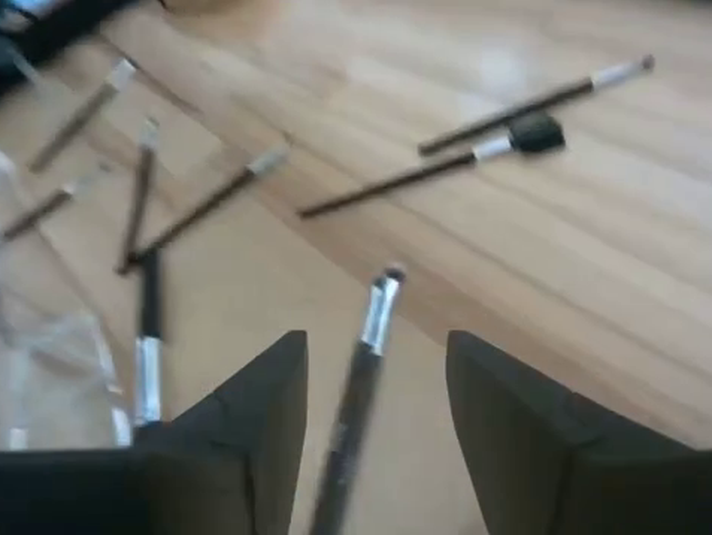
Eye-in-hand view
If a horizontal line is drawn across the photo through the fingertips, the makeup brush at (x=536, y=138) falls above it.
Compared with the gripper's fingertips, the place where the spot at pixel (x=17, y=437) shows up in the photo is lower.
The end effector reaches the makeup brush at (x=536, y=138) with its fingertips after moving 98 mm right, 30 mm up and 175 mm forward.
